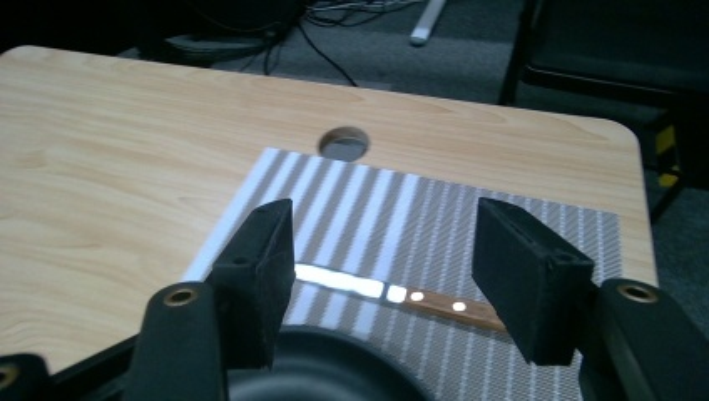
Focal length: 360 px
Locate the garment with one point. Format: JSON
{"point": null}

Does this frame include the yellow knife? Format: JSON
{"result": false}

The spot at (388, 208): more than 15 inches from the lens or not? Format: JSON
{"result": false}

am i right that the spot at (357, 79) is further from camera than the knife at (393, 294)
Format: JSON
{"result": true}

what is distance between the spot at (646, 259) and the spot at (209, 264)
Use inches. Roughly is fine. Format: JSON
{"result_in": 13}

